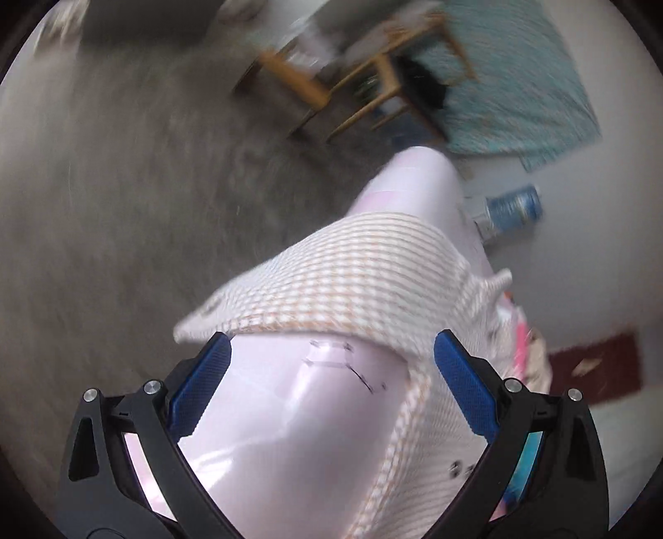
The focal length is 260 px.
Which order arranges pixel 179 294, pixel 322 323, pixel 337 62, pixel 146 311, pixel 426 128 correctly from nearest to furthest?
pixel 322 323, pixel 146 311, pixel 179 294, pixel 426 128, pixel 337 62

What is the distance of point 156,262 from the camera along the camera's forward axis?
0.496 meters

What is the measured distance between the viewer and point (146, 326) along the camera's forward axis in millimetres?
449

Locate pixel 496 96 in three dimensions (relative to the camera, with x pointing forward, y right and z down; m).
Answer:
(1.046, 0.982, -1.012)

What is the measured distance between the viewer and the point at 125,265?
1.441ft

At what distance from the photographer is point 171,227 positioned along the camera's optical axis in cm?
53.8

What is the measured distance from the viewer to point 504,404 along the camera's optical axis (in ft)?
0.193

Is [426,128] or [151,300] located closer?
[151,300]

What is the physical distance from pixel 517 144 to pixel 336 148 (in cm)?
119.0

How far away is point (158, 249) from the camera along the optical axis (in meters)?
0.506

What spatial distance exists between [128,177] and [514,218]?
1.894m

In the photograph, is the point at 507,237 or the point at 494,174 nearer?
the point at 494,174

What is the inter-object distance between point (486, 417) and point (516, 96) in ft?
5.747

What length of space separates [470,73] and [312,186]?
3.158ft

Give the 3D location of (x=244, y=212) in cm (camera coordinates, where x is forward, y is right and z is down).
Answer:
(69.8, -25.7, -15.3)

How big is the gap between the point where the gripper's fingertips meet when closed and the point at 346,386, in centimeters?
5.9

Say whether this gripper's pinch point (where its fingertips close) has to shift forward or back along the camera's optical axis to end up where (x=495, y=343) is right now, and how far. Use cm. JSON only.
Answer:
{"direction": "forward", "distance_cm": 29.6}

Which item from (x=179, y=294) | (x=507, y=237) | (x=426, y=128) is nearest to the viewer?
(x=179, y=294)

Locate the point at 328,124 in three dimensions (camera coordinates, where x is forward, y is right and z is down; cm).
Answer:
(108.3, -2.3, -66.4)

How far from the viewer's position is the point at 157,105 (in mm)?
524

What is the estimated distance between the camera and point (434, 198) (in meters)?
0.366

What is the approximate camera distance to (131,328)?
423 millimetres

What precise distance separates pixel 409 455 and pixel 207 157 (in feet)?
2.619

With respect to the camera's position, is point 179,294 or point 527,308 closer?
point 179,294

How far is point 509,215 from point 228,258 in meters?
1.609

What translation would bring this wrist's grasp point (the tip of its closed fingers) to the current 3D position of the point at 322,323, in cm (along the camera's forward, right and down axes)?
(4.8, -0.8, 0.7)

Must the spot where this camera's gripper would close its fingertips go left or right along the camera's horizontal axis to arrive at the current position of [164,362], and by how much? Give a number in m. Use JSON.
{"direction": "left", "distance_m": 0.386}
